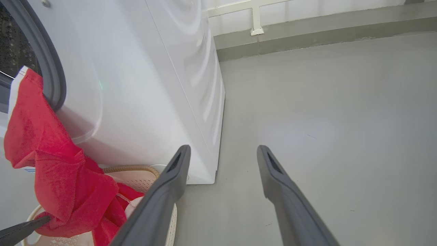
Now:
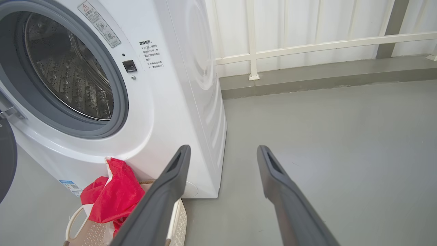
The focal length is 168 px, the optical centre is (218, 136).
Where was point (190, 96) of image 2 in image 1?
[152, 35]
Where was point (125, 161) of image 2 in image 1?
[85, 144]
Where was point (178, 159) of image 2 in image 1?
on the gripper
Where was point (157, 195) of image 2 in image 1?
on the gripper
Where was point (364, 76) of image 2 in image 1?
[392, 25]
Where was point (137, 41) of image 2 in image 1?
out of view
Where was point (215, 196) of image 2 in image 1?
[212, 181]
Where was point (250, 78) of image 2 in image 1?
[252, 32]
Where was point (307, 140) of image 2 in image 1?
[325, 106]
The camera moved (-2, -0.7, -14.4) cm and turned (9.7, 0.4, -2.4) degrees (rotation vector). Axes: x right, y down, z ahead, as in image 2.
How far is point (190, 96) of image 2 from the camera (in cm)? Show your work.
Same point in image 1: (152, 35)
Lens distortion: small
With the camera's turn undone = (152, 35) rotated by (-9.7, -0.4, 2.4) degrees = (159, 68)
Disparity in x = 159 - 190 = -31 px
Pixels from centre = 159 - 218 = -59 px
Depth = (focal length × move right - pixels from centre × move ahead) / disparity = (168 × (-2) - (-59) × (-14.4)) / (-31) = (-336 - 849.6) / (-31) = -1185.6 / (-31) = 38.2 cm
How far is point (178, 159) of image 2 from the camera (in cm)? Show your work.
Same point in image 1: it moves with the camera, so can't triangulate
Depth ≈ 9.6 cm
